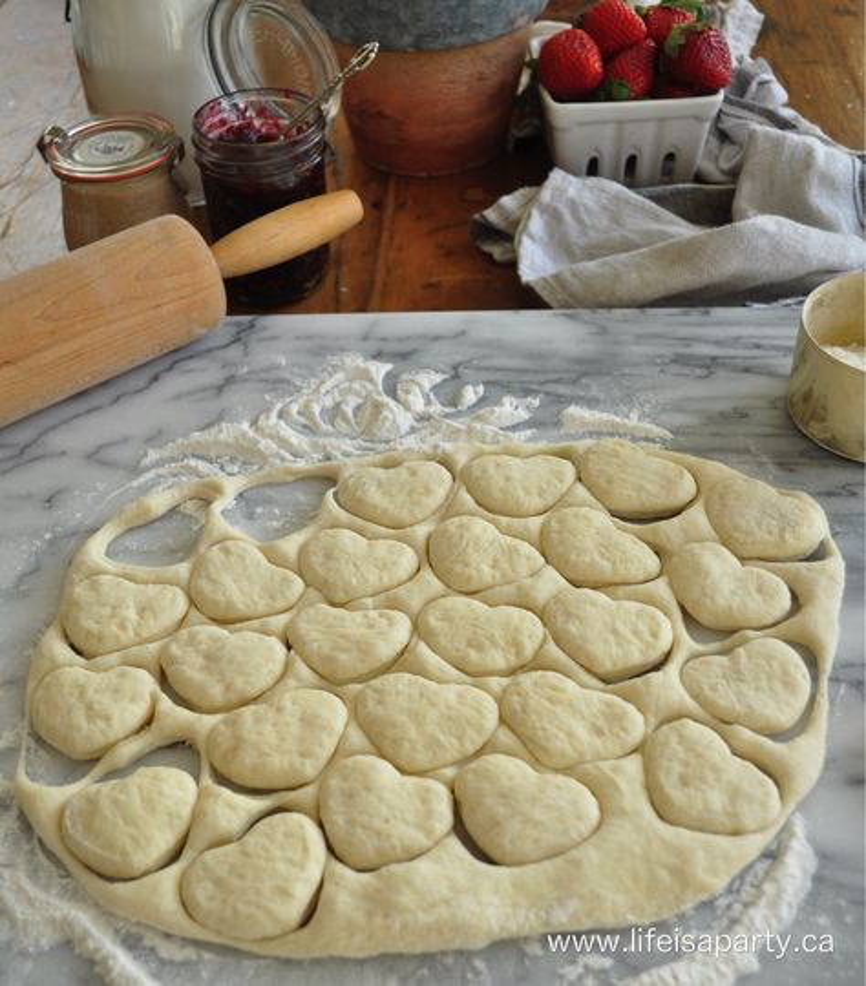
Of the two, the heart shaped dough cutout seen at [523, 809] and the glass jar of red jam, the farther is the glass jar of red jam.
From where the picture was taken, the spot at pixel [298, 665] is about 809 millimetres away.
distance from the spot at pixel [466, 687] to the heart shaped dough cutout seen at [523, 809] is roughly 70 millimetres
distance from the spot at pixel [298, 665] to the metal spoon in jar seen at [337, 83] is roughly 366 millimetres
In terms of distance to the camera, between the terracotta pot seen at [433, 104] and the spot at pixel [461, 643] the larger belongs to the terracotta pot seen at [433, 104].
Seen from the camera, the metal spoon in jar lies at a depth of 979 millimetres.
